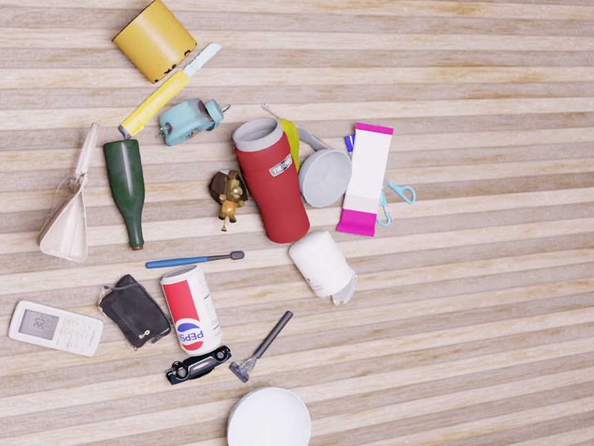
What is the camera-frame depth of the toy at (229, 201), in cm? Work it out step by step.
Opposite edges: (218, 171), (235, 222)
Actual size across the view ≈ 8.8 cm
Apparent size = sqrt((235 - 218)^2 + (222 - 171)^2) = 54 px
Focal length ≈ 630 px
Depth = focal length * actual size / apparent size = 630 * 8.8 / 54 = 102.7 cm
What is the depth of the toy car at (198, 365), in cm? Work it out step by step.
Opposite edges: (166, 376), (231, 354)
Actual size across the view ≈ 11.3 cm
Apparent size = sqrt((231 - 166)^2 + (376 - 354)^2) = 69 px
Depth = focal length * actual size / apparent size = 630 * 11.3 / 69 = 103.2 cm
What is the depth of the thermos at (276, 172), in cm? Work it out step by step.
Opposite edges: (253, 119), (291, 242)
Actual size across the view ≈ 20.9 cm
Apparent size = sqrt((291 - 253)^2 + (242 - 119)^2) = 129 px
Depth = focal length * actual size / apparent size = 630 * 20.9 / 129 = 102.1 cm
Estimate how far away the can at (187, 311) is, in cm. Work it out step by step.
Opposite edges: (179, 267), (206, 353)
Actual size across the view ≈ 14.5 cm
Apparent size = sqrt((206 - 179)^2 + (353 - 267)^2) = 90 px
Depth = focal length * actual size / apparent size = 630 * 14.5 / 90 = 101.5 cm
